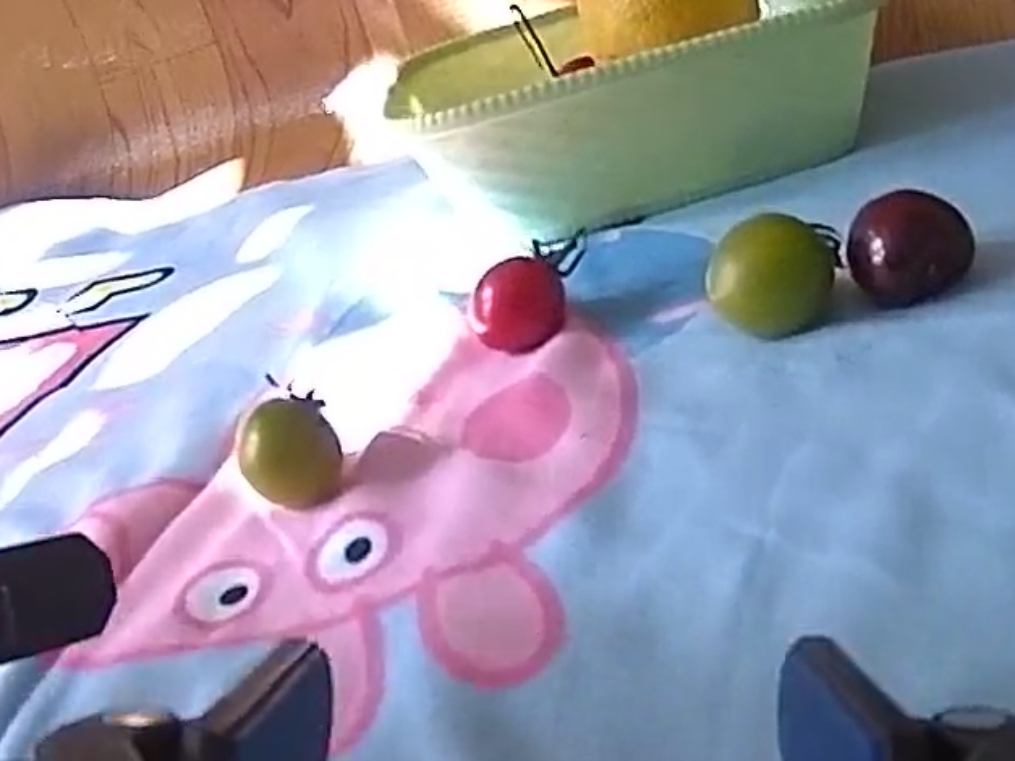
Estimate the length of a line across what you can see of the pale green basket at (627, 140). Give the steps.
Actual size: about 14.9 cm
Opposite edges: (419, 162), (871, 42)
Size in pixels = sqrt((871 - 419)^2 + (162 - 42)^2) = 468 px
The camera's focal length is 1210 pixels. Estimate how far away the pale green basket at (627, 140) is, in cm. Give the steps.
Distance = focal length * actual size / size in pixels = 1210 * 14.9 / 468 = 38.5 cm
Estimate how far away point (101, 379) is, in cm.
40.9
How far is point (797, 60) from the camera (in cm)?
36.3
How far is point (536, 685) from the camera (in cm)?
20.4
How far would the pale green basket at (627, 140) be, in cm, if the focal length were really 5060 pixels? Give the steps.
Distance = focal length * actual size / size in pixels = 5060 * 14.9 / 468 = 161.1 cm
